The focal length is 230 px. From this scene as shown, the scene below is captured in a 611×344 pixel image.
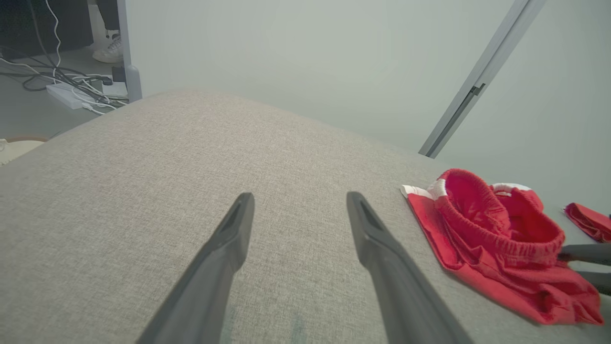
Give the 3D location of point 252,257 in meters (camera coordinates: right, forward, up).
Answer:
(-0.040, 0.181, -0.070)

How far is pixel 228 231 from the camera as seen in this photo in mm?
80

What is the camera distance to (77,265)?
0.147m

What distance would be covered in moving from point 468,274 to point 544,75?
702mm

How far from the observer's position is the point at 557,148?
68.2 cm

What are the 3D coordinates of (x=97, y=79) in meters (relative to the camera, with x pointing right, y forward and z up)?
(-1.032, 1.135, 0.439)

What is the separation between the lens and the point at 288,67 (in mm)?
654

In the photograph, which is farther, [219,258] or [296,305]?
[296,305]

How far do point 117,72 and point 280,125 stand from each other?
132.0cm

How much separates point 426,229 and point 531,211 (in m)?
0.122

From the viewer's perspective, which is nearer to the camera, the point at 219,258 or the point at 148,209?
the point at 219,258

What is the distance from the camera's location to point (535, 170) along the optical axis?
73.3 cm

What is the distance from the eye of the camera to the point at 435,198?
26.1 centimetres

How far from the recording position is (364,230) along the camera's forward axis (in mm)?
81

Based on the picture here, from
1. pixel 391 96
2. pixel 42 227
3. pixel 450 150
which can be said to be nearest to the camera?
pixel 42 227

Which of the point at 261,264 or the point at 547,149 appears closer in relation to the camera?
the point at 261,264

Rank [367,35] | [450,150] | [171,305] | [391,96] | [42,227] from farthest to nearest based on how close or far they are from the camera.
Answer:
1. [450,150]
2. [391,96]
3. [367,35]
4. [42,227]
5. [171,305]

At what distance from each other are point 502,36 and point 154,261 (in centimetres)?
81.4

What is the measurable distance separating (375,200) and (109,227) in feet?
0.822

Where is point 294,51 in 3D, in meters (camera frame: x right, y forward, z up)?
(-0.028, 0.630, 0.309)

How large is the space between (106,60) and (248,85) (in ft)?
4.375

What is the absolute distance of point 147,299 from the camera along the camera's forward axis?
0.473 ft

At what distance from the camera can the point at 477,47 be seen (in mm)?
575
